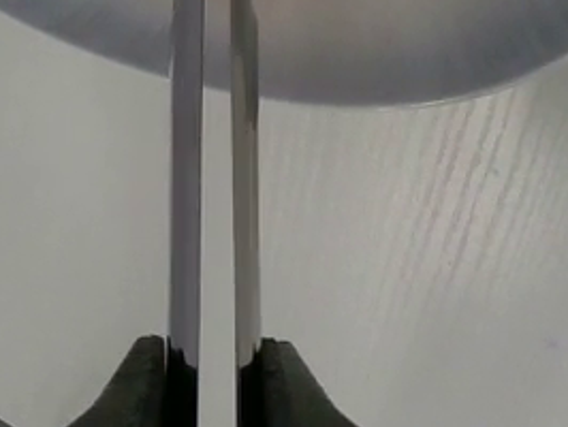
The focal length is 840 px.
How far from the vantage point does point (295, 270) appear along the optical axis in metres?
0.283

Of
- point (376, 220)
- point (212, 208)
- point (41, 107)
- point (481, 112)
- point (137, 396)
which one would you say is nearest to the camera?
point (137, 396)

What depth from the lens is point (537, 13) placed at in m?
0.200

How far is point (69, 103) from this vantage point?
310 millimetres

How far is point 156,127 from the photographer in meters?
0.294

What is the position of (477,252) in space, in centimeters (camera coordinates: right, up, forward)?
(5.7, -1.2, 24.9)

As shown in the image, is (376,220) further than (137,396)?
Yes

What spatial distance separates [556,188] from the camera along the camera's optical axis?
0.765 ft

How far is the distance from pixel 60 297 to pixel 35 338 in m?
0.030

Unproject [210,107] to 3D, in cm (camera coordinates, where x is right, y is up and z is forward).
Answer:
(-2.5, 3.5, 27.7)

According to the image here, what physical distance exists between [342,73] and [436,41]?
0.026 metres

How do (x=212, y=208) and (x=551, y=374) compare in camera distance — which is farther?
(x=212, y=208)

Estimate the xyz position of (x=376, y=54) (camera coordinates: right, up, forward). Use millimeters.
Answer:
(24, 42, 225)

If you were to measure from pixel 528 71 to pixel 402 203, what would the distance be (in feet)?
0.237

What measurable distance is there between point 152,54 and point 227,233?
0.227ft

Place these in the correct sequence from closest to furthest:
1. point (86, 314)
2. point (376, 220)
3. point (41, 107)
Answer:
1. point (376, 220)
2. point (41, 107)
3. point (86, 314)

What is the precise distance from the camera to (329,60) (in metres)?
0.229

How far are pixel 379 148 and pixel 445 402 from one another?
0.279 feet

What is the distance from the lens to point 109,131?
30.5 cm

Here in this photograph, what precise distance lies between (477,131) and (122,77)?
12.7cm

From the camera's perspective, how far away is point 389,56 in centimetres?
22.2

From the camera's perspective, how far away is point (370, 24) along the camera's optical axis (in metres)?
0.229
